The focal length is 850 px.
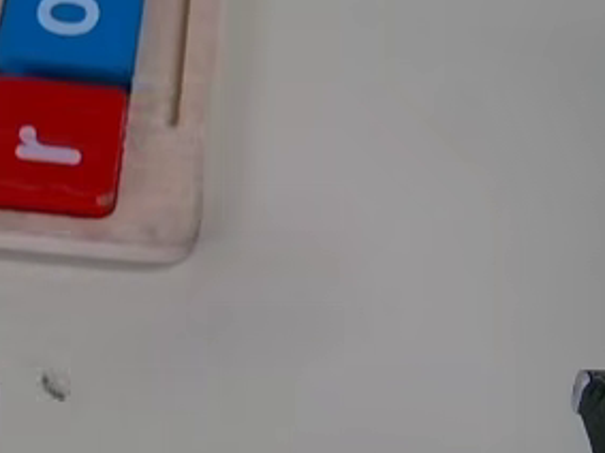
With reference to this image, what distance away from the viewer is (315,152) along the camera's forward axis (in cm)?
19.8

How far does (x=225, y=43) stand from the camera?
20.9cm

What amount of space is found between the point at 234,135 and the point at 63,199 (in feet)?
0.14

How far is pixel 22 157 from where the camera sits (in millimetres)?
173

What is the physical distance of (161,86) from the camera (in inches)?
7.68

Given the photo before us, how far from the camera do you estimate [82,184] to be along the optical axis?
17.3cm

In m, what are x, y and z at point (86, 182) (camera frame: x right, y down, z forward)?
(-0.045, -0.009, 0.173)

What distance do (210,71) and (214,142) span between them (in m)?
0.02

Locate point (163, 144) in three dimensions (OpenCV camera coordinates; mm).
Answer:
(-31, -18, 187)

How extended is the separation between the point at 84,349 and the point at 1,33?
0.08m

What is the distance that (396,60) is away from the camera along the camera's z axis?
21.6 centimetres

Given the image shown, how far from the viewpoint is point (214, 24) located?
8.21 inches

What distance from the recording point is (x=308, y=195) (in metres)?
0.19

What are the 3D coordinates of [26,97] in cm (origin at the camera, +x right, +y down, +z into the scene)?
(-5.9, -2.8, 18.1)

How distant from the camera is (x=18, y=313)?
16.3 centimetres
